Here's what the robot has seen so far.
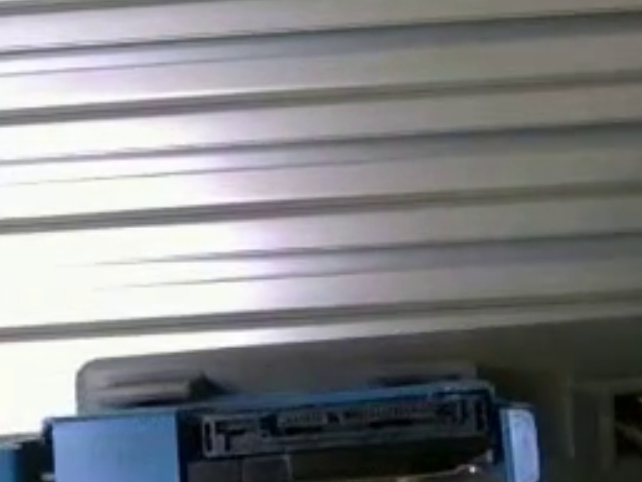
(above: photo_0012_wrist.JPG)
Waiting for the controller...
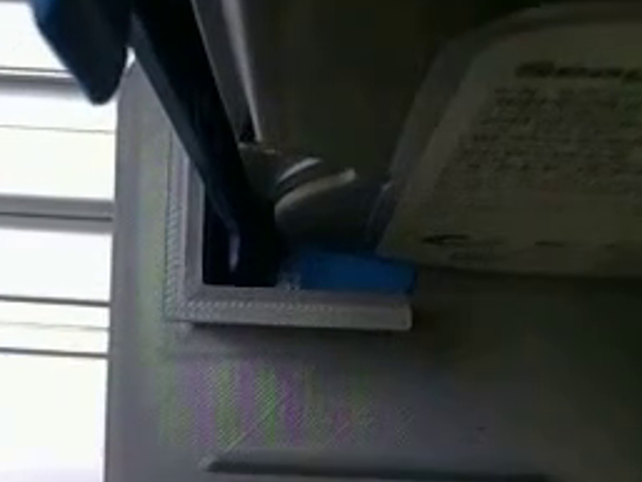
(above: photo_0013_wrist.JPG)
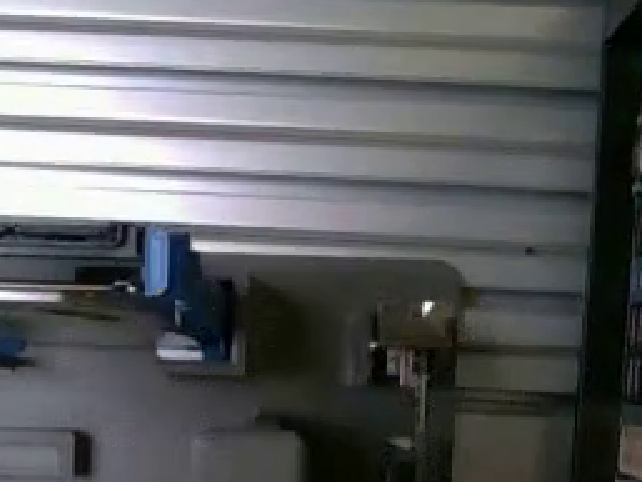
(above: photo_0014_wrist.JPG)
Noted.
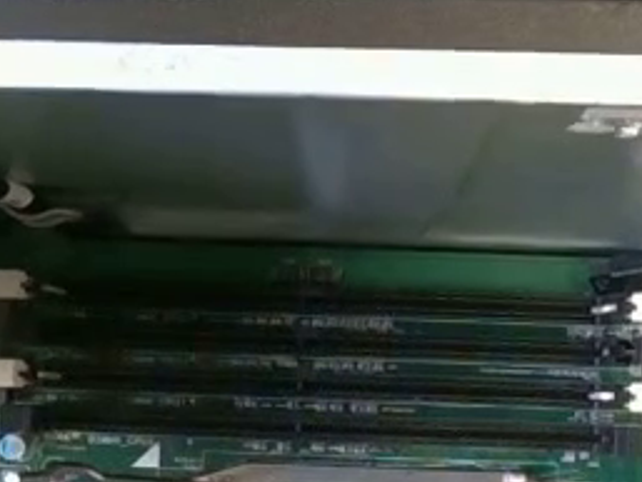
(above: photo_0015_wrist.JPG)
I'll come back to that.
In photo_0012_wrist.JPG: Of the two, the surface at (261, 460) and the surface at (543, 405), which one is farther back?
The surface at (543, 405)
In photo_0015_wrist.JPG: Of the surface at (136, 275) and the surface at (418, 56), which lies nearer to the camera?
The surface at (418, 56)
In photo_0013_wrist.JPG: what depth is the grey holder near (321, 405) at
162 millimeters
